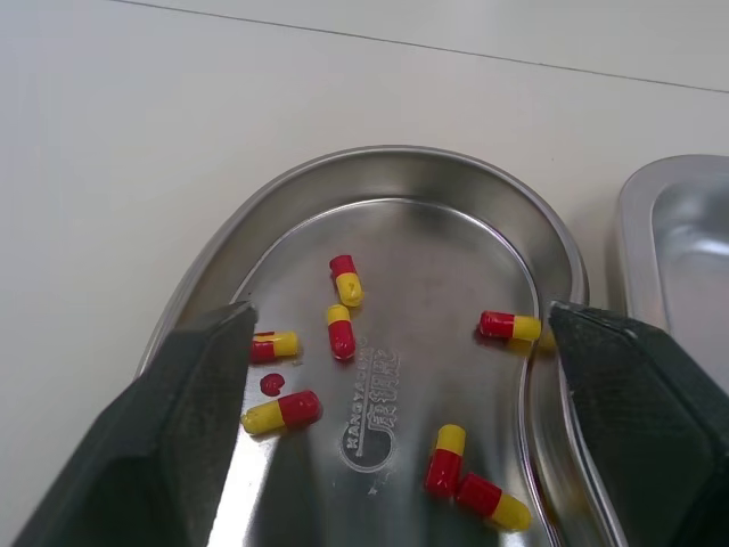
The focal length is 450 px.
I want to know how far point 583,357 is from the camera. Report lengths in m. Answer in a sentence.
The z-distance from the camera to point 583,357 is 0.088 m.

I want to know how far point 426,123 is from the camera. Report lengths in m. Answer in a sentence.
The z-distance from the camera to point 426,123 is 0.227 m.

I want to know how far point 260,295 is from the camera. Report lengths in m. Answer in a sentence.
The z-distance from the camera to point 260,295 is 0.151 m.

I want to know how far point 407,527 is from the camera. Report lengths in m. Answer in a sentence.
The z-distance from the camera to point 407,527 is 0.112 m.

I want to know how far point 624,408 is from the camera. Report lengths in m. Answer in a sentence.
The z-distance from the camera to point 624,408 is 0.073 m.

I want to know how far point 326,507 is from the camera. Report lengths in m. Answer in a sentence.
The z-distance from the camera to point 326,507 is 0.114 m.

